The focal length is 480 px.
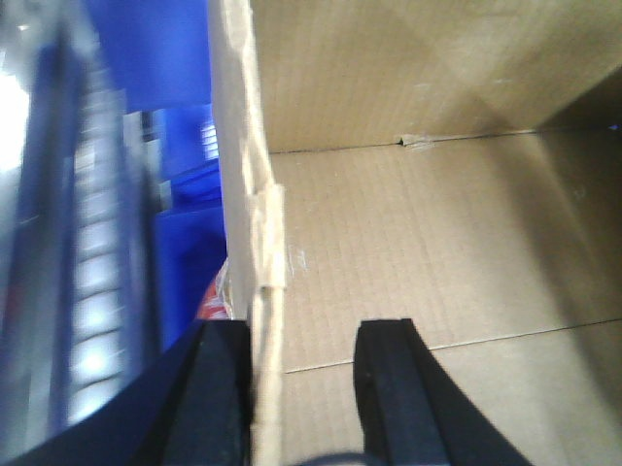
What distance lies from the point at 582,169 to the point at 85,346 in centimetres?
39.2

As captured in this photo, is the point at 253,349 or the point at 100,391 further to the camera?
the point at 100,391

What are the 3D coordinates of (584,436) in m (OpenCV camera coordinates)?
(0.171, 0.135, 0.292)

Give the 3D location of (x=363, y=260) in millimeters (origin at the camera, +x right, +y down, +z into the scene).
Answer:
(42, 32, 325)

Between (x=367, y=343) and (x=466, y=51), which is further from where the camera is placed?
(x=466, y=51)

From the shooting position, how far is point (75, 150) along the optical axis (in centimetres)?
41.8

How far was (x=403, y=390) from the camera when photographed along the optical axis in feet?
0.264

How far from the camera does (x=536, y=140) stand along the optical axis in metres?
0.391

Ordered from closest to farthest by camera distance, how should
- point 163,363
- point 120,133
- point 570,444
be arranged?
point 163,363 → point 570,444 → point 120,133

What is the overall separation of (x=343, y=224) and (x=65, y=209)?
0.730 ft

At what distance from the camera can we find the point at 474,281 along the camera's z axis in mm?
328

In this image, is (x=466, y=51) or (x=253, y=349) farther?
(x=466, y=51)

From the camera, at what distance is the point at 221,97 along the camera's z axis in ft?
0.522

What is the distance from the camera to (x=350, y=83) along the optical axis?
305 mm

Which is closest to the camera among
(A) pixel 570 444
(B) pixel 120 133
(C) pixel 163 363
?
(C) pixel 163 363

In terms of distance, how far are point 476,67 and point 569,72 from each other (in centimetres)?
7.2

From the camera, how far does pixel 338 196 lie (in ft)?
1.138

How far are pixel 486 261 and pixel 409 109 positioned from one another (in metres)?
0.119

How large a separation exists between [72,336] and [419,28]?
29.5 centimetres

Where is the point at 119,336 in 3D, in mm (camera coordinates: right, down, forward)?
(-124, 84, 329)

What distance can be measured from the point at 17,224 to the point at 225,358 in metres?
0.343

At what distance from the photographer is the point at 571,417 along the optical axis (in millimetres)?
297

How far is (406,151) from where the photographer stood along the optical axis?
0.369 metres
